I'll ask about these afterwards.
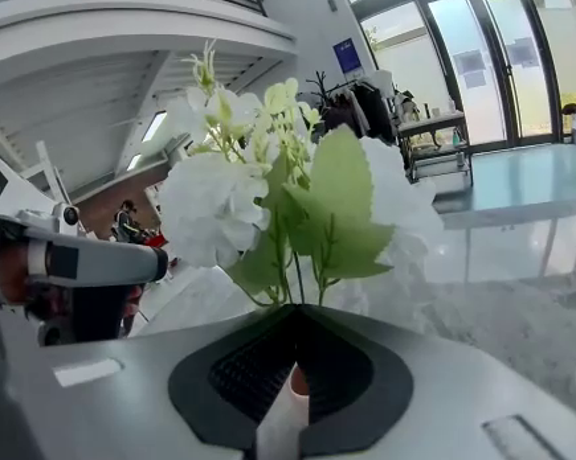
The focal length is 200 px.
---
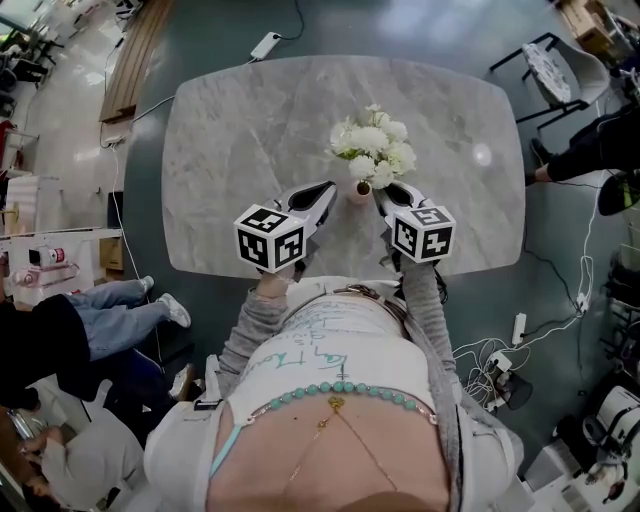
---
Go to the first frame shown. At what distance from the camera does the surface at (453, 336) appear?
About 20 centimeters
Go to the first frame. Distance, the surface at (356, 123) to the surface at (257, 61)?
About 223 centimeters
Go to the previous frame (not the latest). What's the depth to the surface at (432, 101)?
About 210 centimeters
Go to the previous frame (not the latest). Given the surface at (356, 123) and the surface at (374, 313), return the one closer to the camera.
The surface at (374, 313)
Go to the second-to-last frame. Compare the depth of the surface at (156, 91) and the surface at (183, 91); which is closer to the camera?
The surface at (156, 91)
